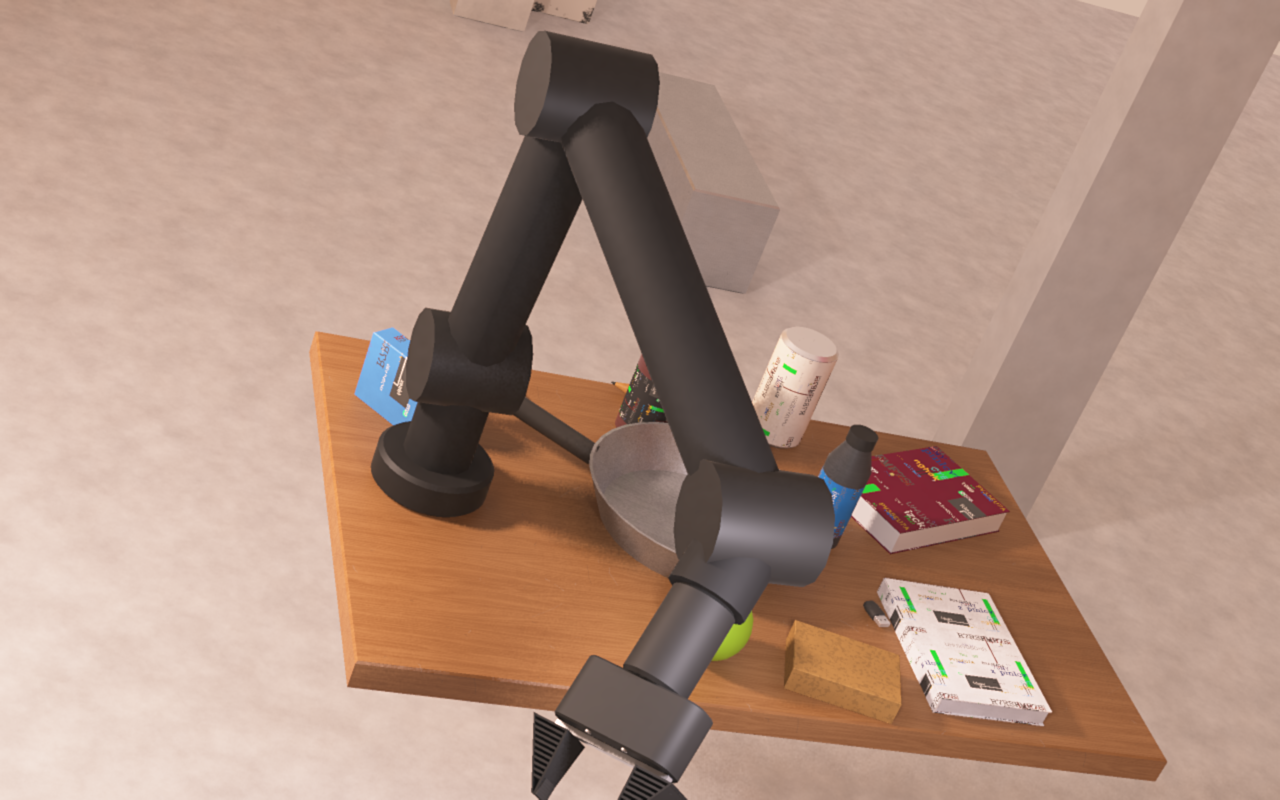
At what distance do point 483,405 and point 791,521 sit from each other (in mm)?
426

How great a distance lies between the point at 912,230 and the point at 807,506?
3197 millimetres

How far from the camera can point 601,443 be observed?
6.419ft

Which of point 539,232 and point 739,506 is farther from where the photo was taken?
point 539,232

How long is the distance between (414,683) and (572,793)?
980mm

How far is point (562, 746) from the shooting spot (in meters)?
1.441

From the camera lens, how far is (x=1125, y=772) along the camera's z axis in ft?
6.217

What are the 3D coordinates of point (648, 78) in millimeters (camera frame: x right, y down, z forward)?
(7, -259, 1588)

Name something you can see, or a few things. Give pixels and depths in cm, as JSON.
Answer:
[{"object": "USB stick", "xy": [876, 613], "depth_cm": 192.7}, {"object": "box", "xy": [842, 672], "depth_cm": 179.6}]

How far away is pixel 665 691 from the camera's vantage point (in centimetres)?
142.3

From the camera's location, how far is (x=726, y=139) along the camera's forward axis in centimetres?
411.7

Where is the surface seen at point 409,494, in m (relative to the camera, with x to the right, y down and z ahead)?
(-0.213, 0.087, 1.818)

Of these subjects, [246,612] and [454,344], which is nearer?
[454,344]

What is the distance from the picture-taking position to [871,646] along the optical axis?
6.057 ft

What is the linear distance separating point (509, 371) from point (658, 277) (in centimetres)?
29.3

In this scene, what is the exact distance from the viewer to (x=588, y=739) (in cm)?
144.4

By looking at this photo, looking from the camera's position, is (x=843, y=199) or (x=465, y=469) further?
(x=843, y=199)

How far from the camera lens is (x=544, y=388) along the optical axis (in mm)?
2096
